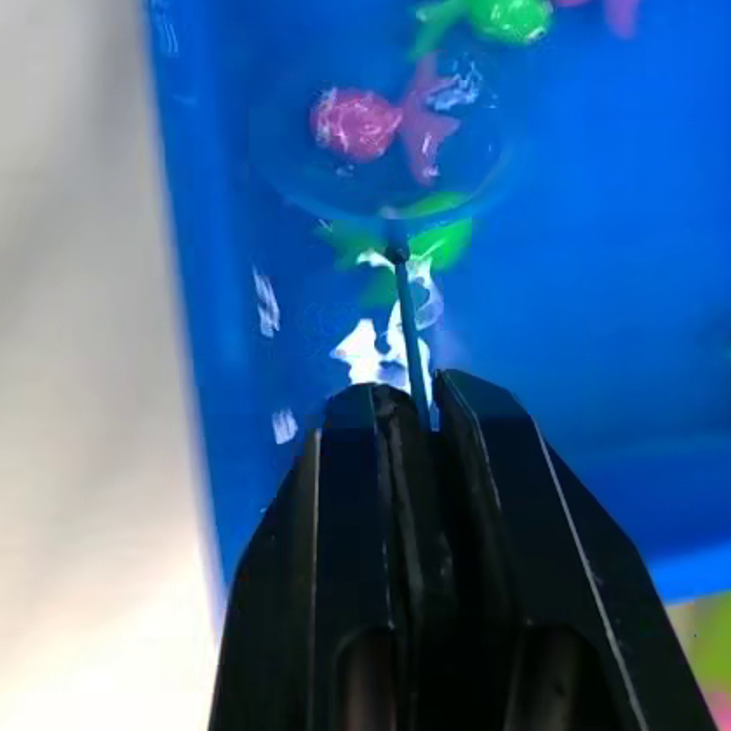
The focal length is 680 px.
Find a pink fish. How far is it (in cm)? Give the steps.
Position in the image: (357, 120)
Edge pixels: (333, 88), (457, 129)
Span in pixels = √((457 - 333)² + (129 - 88)²) = 131 px
Actual span ≈ 3.3 cm
Depth = focal length × actual span / span in pixels = 680 × 3.3 / 131 = 17.1 cm
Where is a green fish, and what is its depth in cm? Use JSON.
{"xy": [446, 241], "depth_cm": 17.4}
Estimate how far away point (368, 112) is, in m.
0.164
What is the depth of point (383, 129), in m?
0.165
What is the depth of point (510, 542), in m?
0.061
